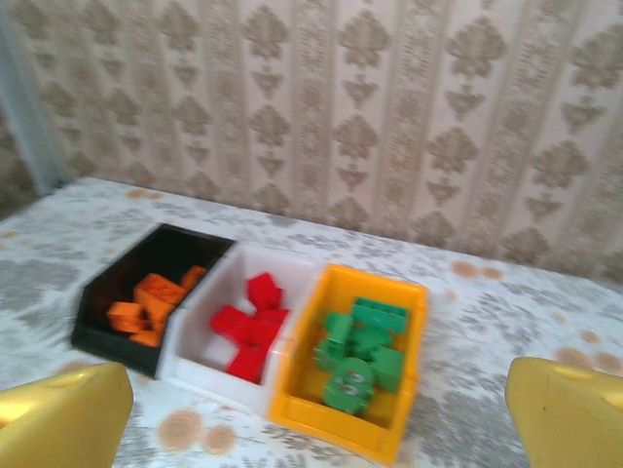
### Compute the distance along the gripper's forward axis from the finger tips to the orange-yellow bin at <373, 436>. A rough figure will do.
15 cm.

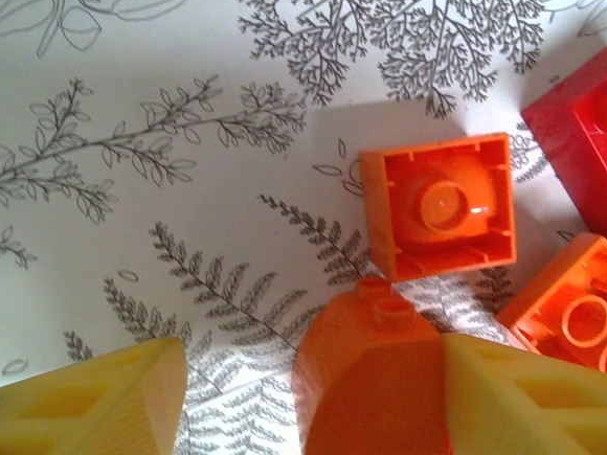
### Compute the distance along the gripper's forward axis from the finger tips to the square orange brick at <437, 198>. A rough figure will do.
2 cm.

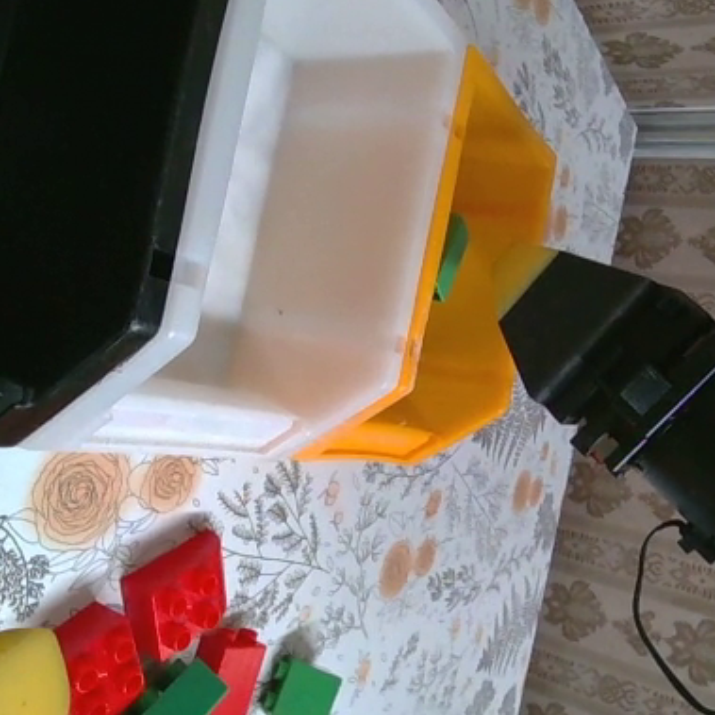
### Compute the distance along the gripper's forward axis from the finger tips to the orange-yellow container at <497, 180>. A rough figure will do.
34 cm.

